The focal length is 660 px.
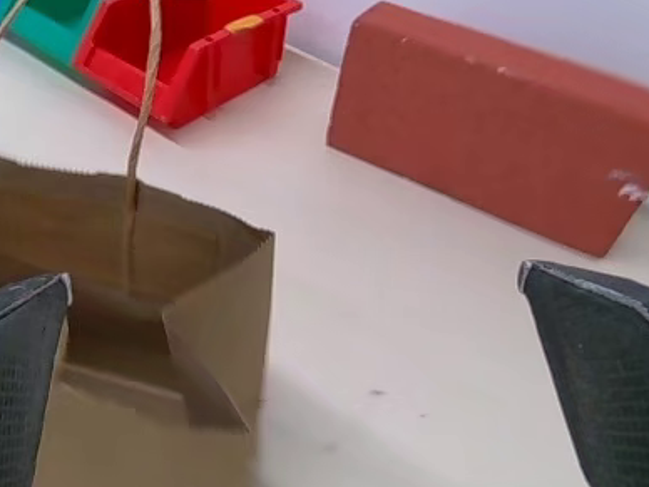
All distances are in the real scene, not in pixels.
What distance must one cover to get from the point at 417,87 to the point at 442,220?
0.345 feet

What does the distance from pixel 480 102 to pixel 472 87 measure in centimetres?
1.3

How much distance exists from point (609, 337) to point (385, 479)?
0.30 m

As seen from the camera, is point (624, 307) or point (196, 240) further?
point (196, 240)

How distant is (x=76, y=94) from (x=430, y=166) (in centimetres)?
31.9

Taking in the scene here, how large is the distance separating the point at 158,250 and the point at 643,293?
221mm

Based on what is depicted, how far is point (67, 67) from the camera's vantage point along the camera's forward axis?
0.60m

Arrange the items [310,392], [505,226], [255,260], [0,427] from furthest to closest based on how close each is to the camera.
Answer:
[505,226] → [310,392] → [255,260] → [0,427]

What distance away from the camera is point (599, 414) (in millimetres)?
88

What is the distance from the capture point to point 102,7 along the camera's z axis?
53.8 centimetres

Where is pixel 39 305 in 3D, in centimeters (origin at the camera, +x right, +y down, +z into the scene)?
(-3.9, 0.9, 8.7)

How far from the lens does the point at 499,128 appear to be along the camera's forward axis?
20.08 inches

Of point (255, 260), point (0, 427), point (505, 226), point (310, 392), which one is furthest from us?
point (505, 226)

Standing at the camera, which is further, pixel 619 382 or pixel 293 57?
pixel 293 57

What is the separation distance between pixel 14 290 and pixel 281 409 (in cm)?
30.6

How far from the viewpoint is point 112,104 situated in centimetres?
57.1

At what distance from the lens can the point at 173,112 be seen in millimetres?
532

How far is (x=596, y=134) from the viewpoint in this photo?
1.597 ft

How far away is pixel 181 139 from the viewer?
0.55 meters

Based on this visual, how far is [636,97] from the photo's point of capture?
487mm

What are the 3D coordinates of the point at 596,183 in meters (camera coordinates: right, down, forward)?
(0.194, -0.044, 0.504)

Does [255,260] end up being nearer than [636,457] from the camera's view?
No

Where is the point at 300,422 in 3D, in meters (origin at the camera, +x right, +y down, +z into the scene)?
(-0.014, 0.100, 0.376)
